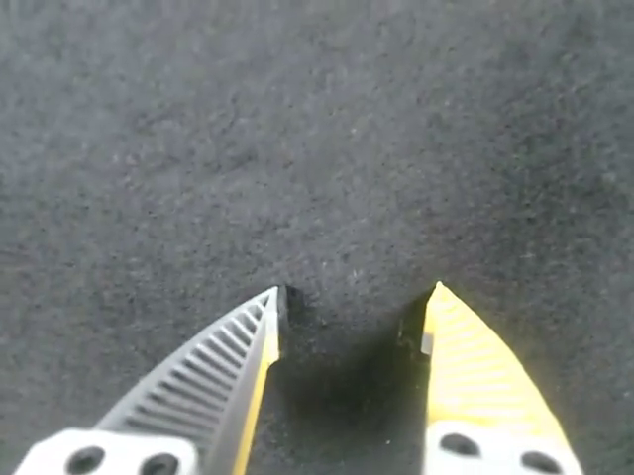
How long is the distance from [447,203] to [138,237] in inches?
3.04

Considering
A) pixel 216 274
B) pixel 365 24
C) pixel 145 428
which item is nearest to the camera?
pixel 145 428

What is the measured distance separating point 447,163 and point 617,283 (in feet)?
0.187

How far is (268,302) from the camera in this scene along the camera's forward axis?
4.38 inches

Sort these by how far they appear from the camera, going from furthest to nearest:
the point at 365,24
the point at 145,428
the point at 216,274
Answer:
the point at 216,274 → the point at 365,24 → the point at 145,428

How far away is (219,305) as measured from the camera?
120 mm

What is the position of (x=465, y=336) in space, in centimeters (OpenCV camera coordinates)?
(3.5, 2.3, 10.1)

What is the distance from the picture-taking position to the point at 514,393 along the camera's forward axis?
8.4cm

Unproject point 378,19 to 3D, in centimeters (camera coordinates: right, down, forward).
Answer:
(1.5, -4.5, 9.6)

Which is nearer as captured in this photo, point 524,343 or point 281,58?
point 281,58

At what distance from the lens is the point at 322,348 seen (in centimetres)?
12.5

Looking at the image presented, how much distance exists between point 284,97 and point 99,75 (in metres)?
0.041

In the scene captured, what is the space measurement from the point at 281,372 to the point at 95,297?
54 millimetres

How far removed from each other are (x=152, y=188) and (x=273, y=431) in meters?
0.080

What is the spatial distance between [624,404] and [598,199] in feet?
0.215

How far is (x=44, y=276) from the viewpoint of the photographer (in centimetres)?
11.8

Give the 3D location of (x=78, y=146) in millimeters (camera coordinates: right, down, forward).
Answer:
(-53, -20, 106)

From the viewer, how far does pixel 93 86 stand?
0.101 metres

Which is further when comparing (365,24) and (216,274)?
(216,274)

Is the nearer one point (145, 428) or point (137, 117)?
point (145, 428)

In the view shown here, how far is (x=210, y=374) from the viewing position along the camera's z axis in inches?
3.47

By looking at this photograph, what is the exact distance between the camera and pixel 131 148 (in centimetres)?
10.6

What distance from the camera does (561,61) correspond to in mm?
98
